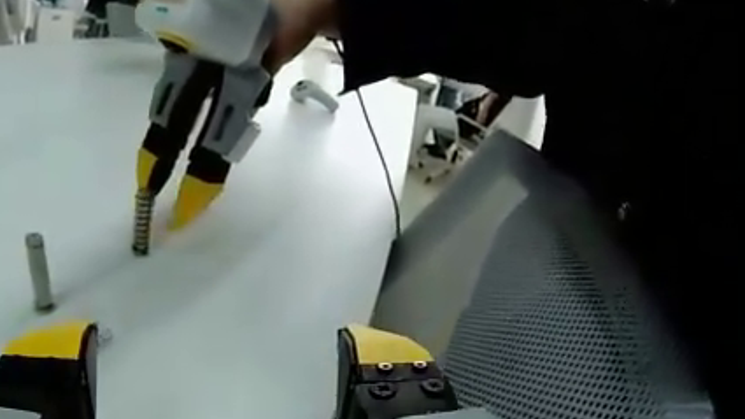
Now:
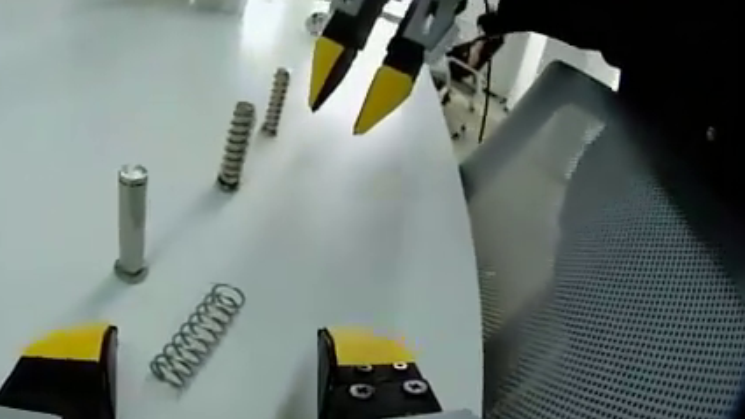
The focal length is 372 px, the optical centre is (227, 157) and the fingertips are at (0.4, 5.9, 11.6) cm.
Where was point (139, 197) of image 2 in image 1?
[43, 257]
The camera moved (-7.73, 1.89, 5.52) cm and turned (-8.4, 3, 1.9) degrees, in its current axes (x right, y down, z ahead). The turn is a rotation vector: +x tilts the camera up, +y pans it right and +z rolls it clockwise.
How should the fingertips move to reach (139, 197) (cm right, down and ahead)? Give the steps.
In image 1: (43, 257)
Lens distortion: too large to triangulate
Depth ≈ 14.1 cm
Right of the camera = (x − centre x) × depth ÷ focal length = (139 − 227) × 14.1 ÷ 372 = -3.3 cm
Down from the camera = (y − centre y) × depth ÷ focal length = (197 − 157) × 14.1 ÷ 372 = 1.5 cm
Offset = (right, down, depth) − fingertips = (-3.3, 1.5, 14.1) − (0.4, 5.9, 11.6) = (-3.7, -4.4, 2.5) cm
Would closing now pinch that exact spot? no
